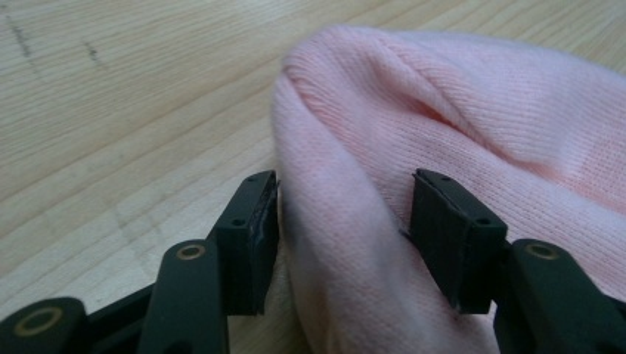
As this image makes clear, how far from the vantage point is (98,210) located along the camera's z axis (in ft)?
0.363

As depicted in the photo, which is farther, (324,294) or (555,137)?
(555,137)

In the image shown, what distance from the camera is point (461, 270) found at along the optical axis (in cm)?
7.3

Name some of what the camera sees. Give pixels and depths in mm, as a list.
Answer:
- pink hat (443, 148): 115 mm

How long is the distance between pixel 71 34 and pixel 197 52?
5.1 centimetres

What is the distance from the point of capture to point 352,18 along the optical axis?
16.1 centimetres

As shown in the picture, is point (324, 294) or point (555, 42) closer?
point (324, 294)

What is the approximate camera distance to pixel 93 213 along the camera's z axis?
0.110 meters

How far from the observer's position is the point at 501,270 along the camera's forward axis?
0.071 metres

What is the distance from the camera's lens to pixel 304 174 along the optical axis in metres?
0.090

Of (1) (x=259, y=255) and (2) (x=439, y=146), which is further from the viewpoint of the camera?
(2) (x=439, y=146)

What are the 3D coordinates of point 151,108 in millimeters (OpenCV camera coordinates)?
(-64, -27, 127)

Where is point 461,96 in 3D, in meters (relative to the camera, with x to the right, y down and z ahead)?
(0.051, -0.027, 0.109)

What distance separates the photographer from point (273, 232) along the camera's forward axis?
0.091 m

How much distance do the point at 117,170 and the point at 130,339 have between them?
2.95 inches

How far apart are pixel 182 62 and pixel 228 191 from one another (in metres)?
0.062

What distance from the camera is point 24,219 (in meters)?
0.106

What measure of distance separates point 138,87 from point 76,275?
2.89 inches
